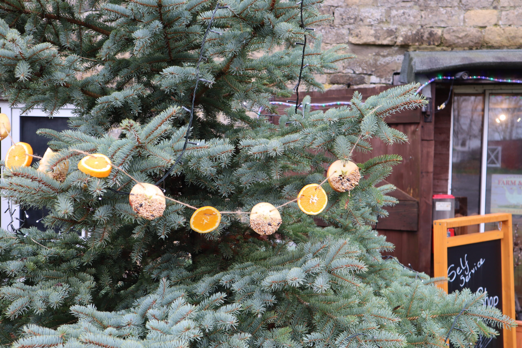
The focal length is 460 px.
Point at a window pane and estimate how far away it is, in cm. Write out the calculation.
Position in the image: (467, 154)
Edges: (467, 232), (468, 95)
Size in the image = sqrt((468 - 467)^2 + (232 - 95)^2) = 137 px
Actual size: about 102.0 cm
Distance = focal length * actual size / size in the image = 460 * 102.0 / 137 = 342.5 cm
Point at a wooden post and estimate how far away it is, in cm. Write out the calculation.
Position in the image: (440, 252)
Edges: (439, 220), (444, 290)
Size in the image = sqrt((444 - 439)^2 + (290 - 220)^2) = 70 px
Actual size: about 38.1 cm
Distance = focal length * actual size / size in the image = 460 * 38.1 / 70 = 250.4 cm
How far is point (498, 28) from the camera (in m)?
3.393
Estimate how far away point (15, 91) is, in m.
1.823
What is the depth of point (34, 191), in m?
1.505
